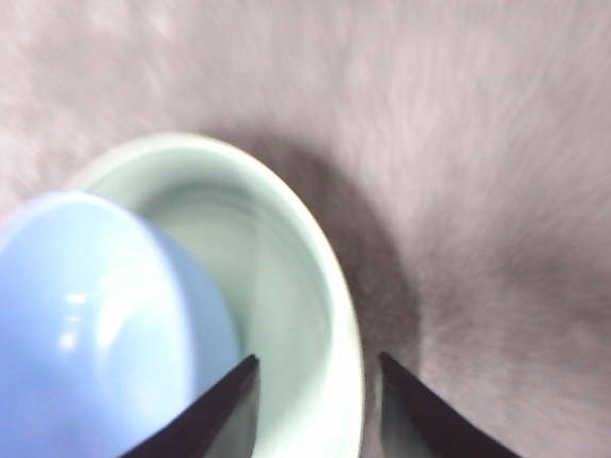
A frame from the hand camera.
The fingertips would draw even with the bowl @ (83, 342) after a forward move of eighty-nine millimetres.
Measured sideways from the fingers, the position of the bowl @ (83, 342) is one hundred seven millimetres to the left.
